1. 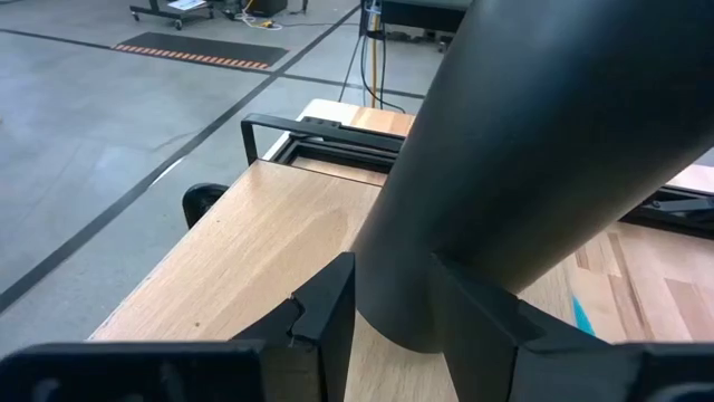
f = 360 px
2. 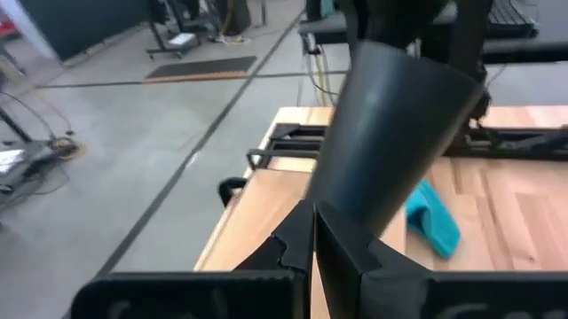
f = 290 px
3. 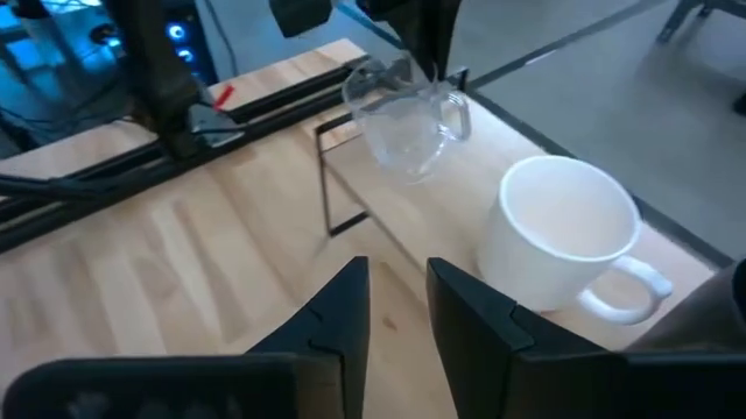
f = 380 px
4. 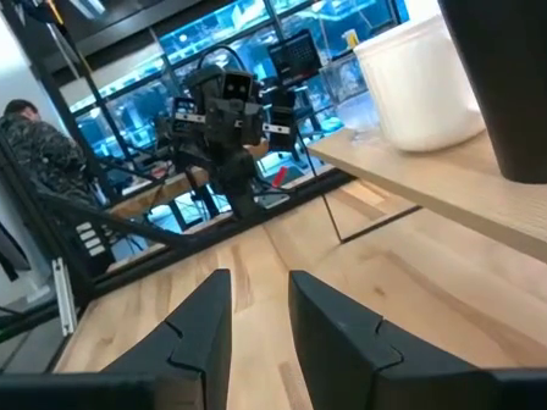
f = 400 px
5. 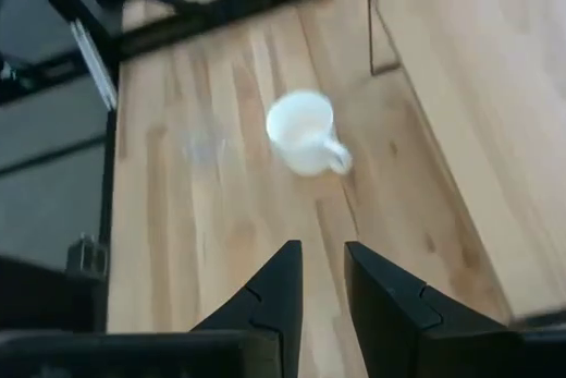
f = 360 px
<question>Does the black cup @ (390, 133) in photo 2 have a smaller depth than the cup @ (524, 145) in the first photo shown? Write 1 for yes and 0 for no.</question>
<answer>0</answer>
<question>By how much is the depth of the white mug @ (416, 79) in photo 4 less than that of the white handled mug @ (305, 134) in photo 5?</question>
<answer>183mm</answer>
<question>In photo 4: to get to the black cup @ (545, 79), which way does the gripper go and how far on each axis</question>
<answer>124mm right, 52mm up, 84mm forward</answer>
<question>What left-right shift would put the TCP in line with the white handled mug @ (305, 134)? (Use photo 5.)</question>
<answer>4mm left</answer>
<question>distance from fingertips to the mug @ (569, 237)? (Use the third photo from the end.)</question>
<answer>220mm</answer>
